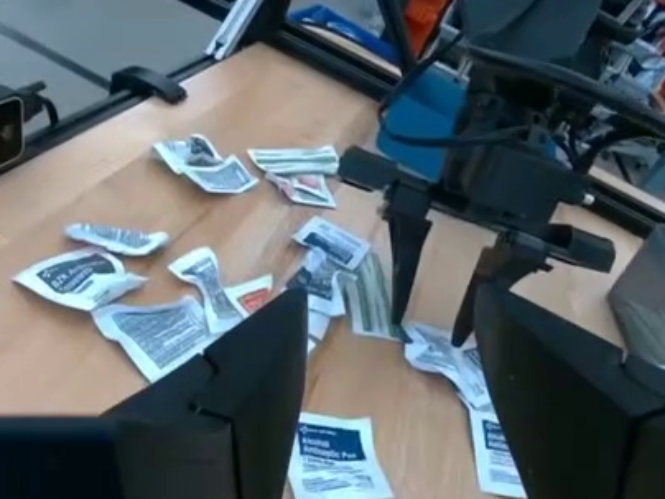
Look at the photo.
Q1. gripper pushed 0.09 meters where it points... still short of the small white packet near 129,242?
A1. yes

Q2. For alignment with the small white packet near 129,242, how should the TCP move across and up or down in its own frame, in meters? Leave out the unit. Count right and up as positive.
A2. -0.136, -0.072

